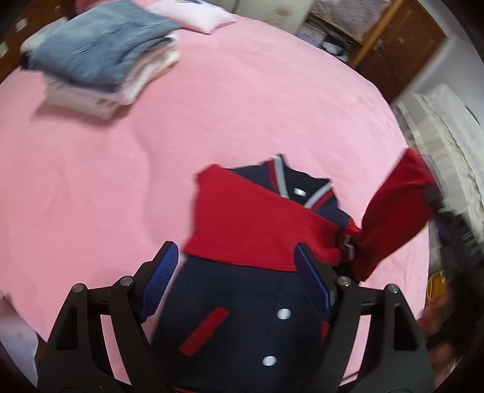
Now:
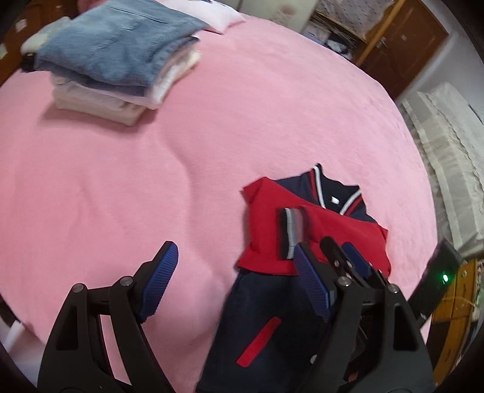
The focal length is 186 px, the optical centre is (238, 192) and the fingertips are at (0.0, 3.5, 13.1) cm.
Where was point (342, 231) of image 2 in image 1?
[307, 224]
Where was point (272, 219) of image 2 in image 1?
[221, 205]
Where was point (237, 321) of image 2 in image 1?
[179, 307]
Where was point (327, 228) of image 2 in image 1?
[288, 219]
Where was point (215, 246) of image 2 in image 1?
[163, 229]
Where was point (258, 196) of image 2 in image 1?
[207, 182]
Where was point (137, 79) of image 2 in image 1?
[106, 78]
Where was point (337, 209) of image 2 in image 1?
[301, 200]
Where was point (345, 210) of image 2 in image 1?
[312, 203]
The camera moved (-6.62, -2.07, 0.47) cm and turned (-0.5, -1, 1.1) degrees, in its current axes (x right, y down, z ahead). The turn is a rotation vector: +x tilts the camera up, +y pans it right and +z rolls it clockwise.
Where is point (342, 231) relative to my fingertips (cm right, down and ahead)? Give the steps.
In image 1: (307, 224)
Lens distortion: too large to triangulate
Depth: about 25.3 cm
Right of the camera: about 16.1 cm
Down from the camera: about 6.0 cm
From the fingertips = (right, down, depth) - fingertips = (16.1, 6.0, 25.3) - (0.0, 3.5, 13.1) = (16.1, 2.5, 12.2) cm
Between the fingers? no
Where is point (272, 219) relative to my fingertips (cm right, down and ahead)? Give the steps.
In image 1: (221, 205)
Lens distortion: small
Corrected for the turn = (221, 205) rotated by (0.5, 1, -1.1) degrees = (225, 204)
Disparity in x = 225 - 272 = -47 px
Pixels from centre = 225 - 238 = -13 px
Depth = (focal length * move right - pixels from centre * move ahead) / disparity = (186 * (-6.62) - (-13) * 0.47) / (-47) = (-1231.32 - (-6.11)) / (-47) = -1225.21 / (-47) = 26.1 cm
Right of the camera = (x - centre x) * depth / focal length = (272 - 238) * 26.1 / 186 = 4.8 cm
Down from the camera = (y - centre y) * depth / focal length = (219 - 192) * 26.1 / 186 = 3.8 cm
From the fingertips = (right, down, depth) - fingertips = (4.8, 3.8, 26.1) - (0.0, 3.5, 13.1) = (4.8, 0.3, 13.0) cm
Between the fingers? no
